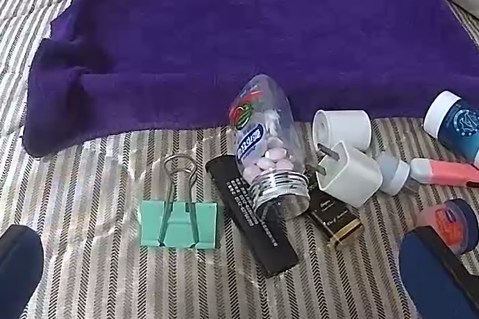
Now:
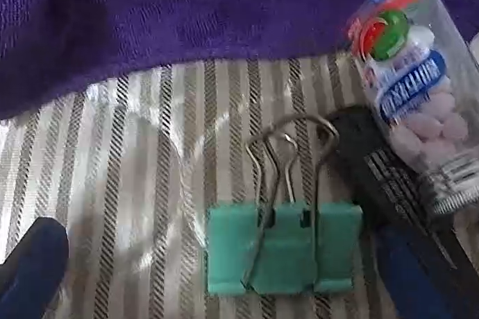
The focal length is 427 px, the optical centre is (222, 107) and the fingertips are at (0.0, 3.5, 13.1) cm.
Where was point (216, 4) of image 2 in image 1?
[156, 98]
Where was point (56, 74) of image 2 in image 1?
[68, 135]
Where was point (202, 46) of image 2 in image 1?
[148, 121]
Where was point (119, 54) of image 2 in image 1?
[102, 126]
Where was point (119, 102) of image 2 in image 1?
[101, 151]
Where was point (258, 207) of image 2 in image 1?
[164, 201]
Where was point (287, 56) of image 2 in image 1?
[196, 127]
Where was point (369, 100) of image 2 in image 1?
[234, 151]
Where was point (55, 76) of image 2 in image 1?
[68, 136]
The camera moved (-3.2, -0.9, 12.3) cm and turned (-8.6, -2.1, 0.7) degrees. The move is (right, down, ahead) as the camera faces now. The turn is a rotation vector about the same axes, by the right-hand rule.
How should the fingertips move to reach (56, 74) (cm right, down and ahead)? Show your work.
In image 1: (68, 135)
Lens distortion: too large to triangulate
Depth by eye ≈ 14.1 cm
Right of the camera ≈ -5.8 cm
Down from the camera ≈ -1.1 cm
From the fingertips = (right, down, depth) - fingertips = (-5.8, -1.1, 14.1) - (0.0, 3.5, 13.1) = (-5.8, -4.6, 1.0) cm
Would closing now pinch that exact spot? no
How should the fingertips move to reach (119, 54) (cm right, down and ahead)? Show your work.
In image 1: (102, 126)
Lens distortion: small
Without the rotation = (102, 126) rotated by (8.6, 2.1, -0.7) degrees = (118, 63)
Disparity in y = 63 - 54 = 9 px, too small to triangulate
Depth by eye ≈ 15.1 cm
Right of the camera = (x - centre x) × depth / focal length = (119 - 222) × 15.1 / 427 = -3.6 cm
Down from the camera = (y - centre y) × depth / focal length = (54 - 107) × 15.1 / 427 = -1.9 cm
From the fingertips = (right, down, depth) - fingertips = (-3.6, -1.9, 15.1) - (0.0, 3.5, 13.1) = (-3.6, -5.4, 2.0) cm
Would closing now pinch that exact spot? no
